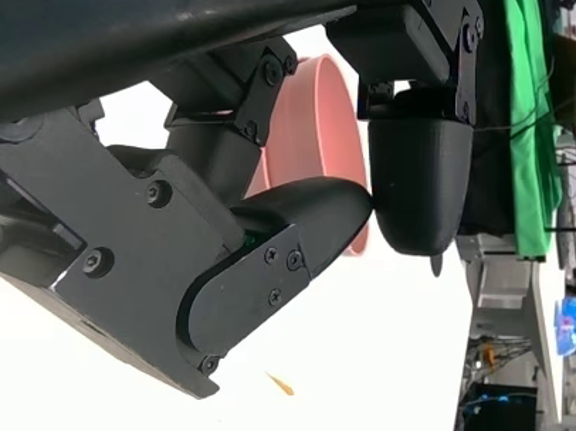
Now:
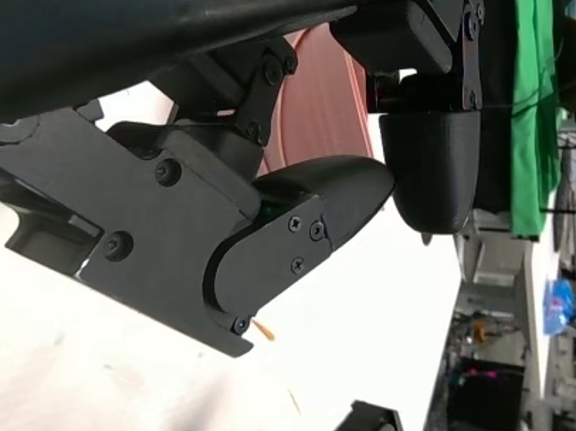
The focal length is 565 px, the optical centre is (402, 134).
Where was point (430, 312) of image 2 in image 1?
[445, 345]
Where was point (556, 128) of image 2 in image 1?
[554, 145]
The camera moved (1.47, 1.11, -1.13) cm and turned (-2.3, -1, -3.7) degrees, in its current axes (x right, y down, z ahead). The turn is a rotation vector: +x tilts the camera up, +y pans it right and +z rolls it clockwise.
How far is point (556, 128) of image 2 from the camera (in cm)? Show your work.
In image 1: (554, 145)
Lens distortion: small
Without the rotation = (554, 145) rotated by (2.3, 1, 3.7) degrees = (564, 132)
Disparity in x = 564 - 556 = 8 px, too small to triangulate
Depth by eye: about 127.6 cm
